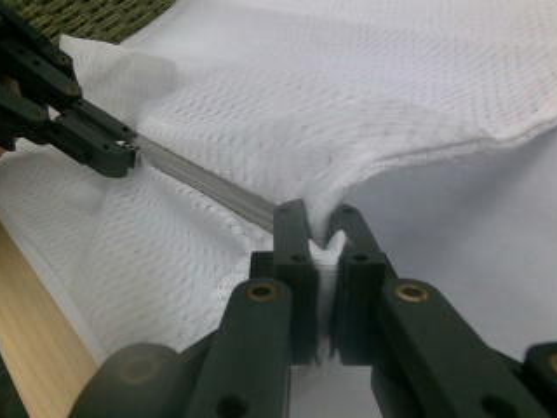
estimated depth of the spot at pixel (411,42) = 255 millimeters.
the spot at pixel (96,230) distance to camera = 220 millimeters.
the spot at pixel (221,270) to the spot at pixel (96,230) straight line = 95 millimeters.
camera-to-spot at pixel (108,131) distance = 213 millimeters.
